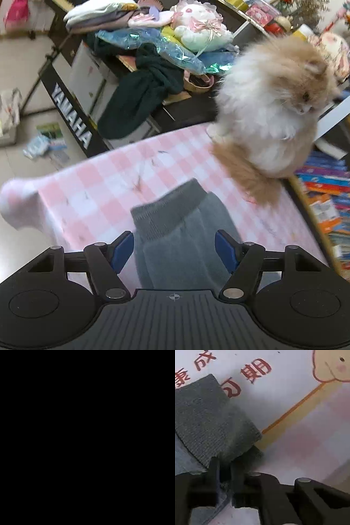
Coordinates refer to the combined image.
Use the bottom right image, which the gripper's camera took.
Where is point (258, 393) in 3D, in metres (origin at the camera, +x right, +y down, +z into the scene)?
(-0.004, -0.042, 0.216)

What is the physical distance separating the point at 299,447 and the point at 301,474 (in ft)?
0.074

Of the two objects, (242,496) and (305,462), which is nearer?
(242,496)

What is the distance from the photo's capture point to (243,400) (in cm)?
21.7

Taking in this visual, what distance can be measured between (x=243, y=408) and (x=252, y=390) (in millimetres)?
22

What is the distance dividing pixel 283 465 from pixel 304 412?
0.050 m

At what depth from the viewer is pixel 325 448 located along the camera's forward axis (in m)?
0.180

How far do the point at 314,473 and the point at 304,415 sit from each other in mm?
51

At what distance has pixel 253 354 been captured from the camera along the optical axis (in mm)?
238

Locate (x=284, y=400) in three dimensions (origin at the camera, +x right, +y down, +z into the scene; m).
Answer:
(0.020, -0.033, 0.206)

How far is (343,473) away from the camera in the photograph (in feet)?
0.575

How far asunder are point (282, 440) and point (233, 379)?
0.285 feet

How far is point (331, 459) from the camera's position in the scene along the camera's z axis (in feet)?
0.576

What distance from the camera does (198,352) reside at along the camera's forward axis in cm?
26.4

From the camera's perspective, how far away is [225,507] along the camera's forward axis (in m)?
0.176

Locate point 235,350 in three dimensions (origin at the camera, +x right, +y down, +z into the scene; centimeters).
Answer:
(-2.9, -9.9, 24.7)

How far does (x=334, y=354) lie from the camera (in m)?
0.212

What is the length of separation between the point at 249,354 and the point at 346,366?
106mm

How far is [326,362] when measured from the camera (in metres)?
0.211
